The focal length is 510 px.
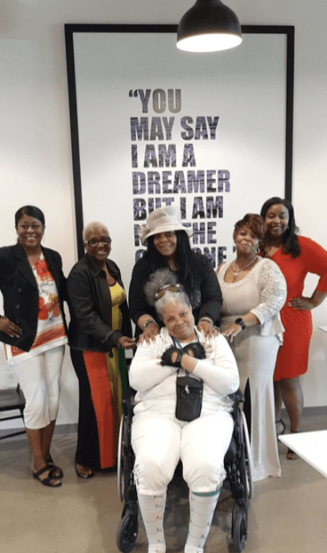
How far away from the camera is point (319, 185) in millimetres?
3762

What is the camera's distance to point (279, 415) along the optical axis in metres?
3.59

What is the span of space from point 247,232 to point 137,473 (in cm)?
137

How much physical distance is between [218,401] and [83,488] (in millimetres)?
1103

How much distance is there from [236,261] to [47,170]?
147 cm

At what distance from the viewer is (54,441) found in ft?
12.1

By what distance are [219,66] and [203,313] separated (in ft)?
5.99

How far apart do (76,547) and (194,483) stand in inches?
28.9

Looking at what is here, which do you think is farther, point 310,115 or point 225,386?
point 310,115

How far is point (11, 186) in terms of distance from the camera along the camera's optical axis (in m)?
3.49

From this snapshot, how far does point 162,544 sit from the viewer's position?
235 cm

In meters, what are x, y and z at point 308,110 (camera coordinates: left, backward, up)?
(-1.03, -3.68, 1.18)

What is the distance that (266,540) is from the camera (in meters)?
2.51

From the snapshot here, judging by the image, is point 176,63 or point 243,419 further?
point 176,63

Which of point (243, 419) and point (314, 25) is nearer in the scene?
point (243, 419)

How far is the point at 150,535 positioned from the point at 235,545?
406mm

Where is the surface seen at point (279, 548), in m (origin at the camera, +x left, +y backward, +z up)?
(-0.56, -2.44, -1.30)

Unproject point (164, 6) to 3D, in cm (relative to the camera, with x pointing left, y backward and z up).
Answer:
(-1, -345, 180)

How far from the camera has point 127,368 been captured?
3270 mm

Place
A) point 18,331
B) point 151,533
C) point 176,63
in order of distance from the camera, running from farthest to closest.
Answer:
point 176,63
point 18,331
point 151,533

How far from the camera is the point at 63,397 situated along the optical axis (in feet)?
12.3

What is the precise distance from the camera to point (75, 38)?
11.1 feet

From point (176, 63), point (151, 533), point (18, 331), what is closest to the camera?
point (151, 533)
